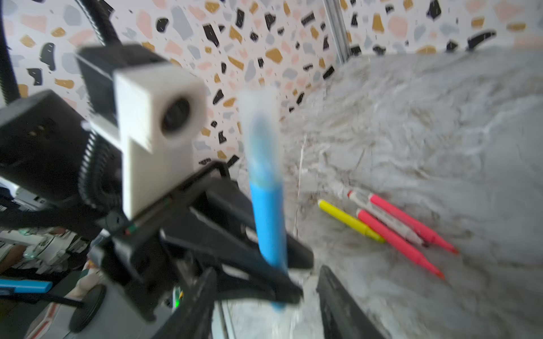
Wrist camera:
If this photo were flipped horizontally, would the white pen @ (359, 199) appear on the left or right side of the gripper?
Left.
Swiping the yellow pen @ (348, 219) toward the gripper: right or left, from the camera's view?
Left.
